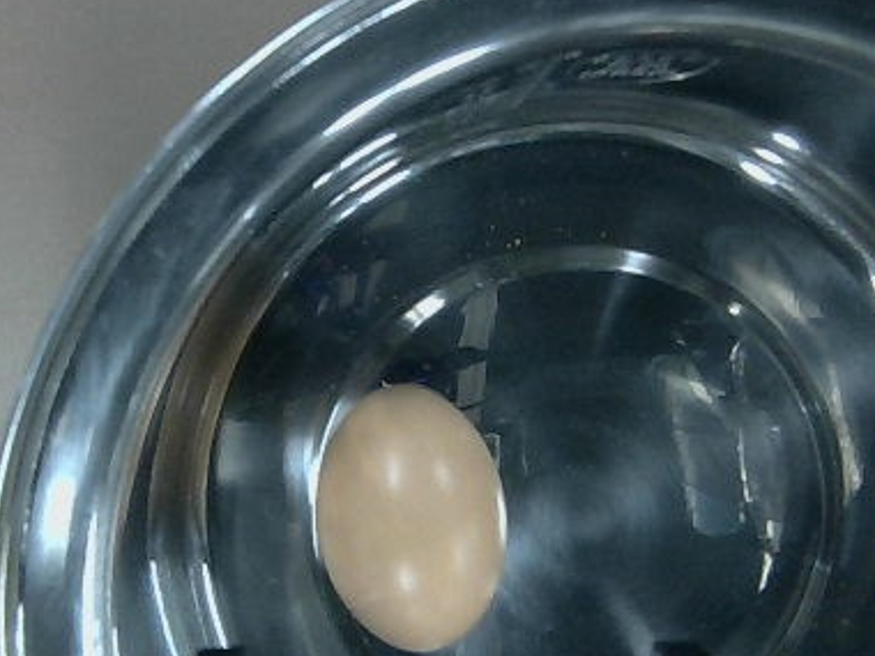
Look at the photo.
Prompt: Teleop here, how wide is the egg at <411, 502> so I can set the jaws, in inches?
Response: 1.8 in.

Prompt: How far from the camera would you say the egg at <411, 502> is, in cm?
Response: 24.6 cm.

